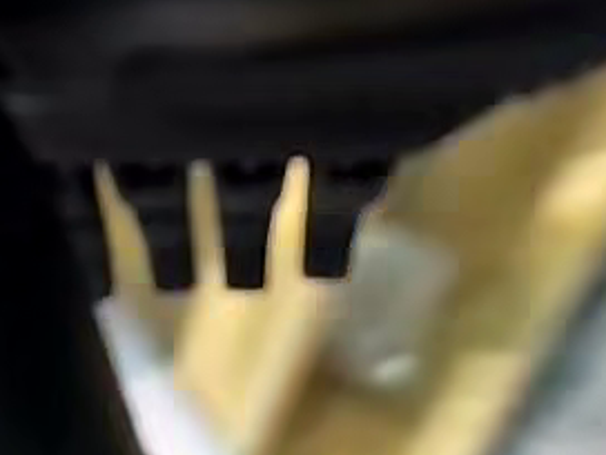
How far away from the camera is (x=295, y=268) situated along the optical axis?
0.315 metres

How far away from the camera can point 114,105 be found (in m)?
0.064

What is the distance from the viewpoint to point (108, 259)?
0.320 ft

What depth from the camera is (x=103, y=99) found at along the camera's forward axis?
62 mm

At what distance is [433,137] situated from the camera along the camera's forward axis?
74 mm

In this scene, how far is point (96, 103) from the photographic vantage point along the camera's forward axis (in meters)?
0.063

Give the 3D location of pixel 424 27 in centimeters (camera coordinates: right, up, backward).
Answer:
(1.0, 1.6, -5.8)

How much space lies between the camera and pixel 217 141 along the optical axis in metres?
0.071

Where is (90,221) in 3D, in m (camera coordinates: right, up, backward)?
(-0.029, 0.001, -0.090)

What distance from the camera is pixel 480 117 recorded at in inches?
2.81

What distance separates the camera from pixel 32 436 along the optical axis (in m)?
0.072

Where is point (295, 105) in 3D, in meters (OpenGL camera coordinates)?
(-0.001, 0.011, -0.066)
